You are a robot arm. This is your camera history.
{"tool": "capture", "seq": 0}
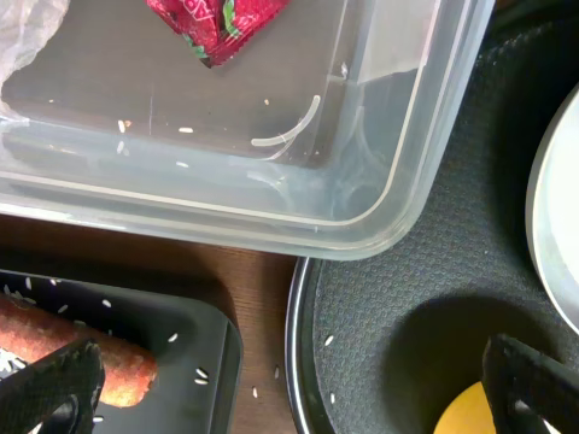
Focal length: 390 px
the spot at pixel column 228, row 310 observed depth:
212 millimetres.
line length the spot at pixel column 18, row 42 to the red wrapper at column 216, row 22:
85 millimetres.
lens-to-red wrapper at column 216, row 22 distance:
166 millimetres.
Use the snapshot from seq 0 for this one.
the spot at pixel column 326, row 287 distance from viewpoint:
208 millimetres.
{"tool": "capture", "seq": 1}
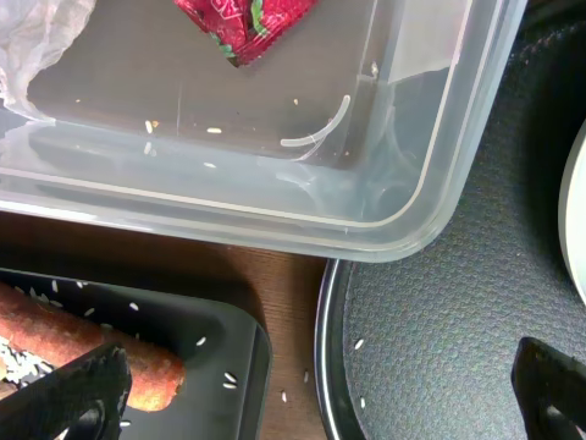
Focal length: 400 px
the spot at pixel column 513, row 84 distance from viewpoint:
184 millimetres.
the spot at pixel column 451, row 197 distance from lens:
93 millimetres.
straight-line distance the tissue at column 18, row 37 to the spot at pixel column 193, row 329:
151 millimetres.
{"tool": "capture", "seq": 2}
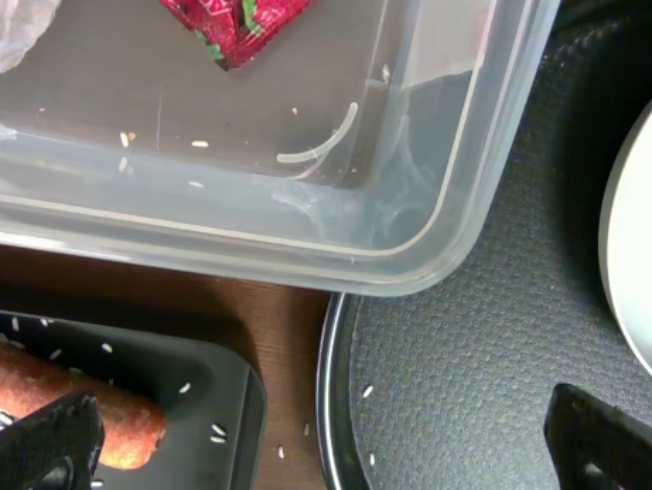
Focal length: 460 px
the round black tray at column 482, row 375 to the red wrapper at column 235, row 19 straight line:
186 millimetres.
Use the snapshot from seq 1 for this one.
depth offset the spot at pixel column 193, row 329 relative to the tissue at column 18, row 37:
44 millimetres.
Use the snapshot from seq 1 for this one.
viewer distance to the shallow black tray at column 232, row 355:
216 millimetres.
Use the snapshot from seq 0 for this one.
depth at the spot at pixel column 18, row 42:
166 millimetres.
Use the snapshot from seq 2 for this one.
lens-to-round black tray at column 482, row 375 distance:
217 millimetres.
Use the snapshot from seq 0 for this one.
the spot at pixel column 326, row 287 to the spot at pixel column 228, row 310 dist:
54 millimetres.
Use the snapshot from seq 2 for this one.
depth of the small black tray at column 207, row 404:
212 millimetres.
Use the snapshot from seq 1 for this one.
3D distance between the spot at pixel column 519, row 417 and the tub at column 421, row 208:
200 millimetres.
